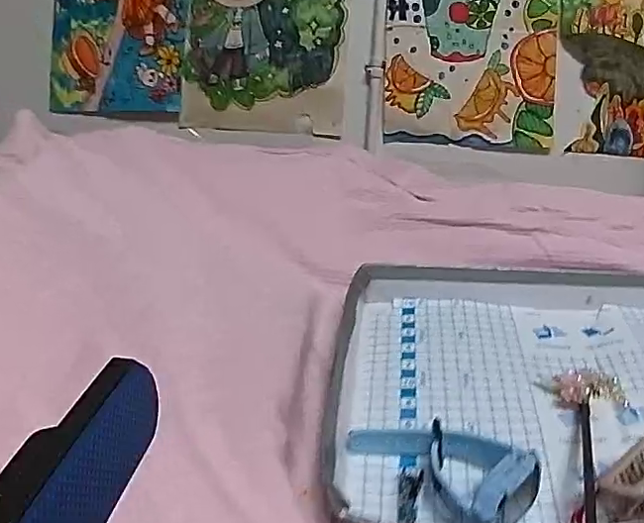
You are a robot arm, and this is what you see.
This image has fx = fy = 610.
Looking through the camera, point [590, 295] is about 47.8 cm away.
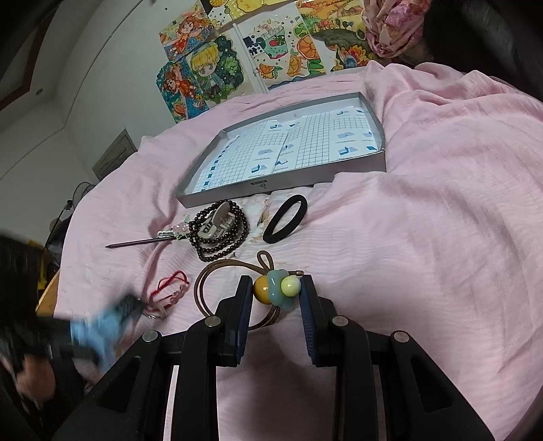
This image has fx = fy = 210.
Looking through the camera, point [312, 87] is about 42.1 cm away.
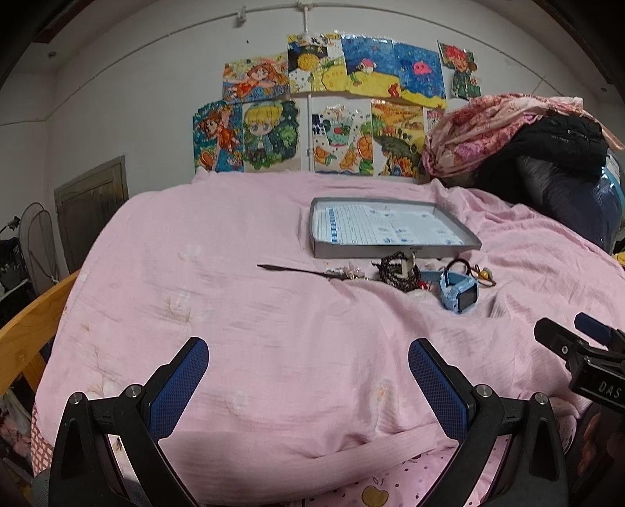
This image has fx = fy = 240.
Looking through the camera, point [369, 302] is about 29.0 cm away.
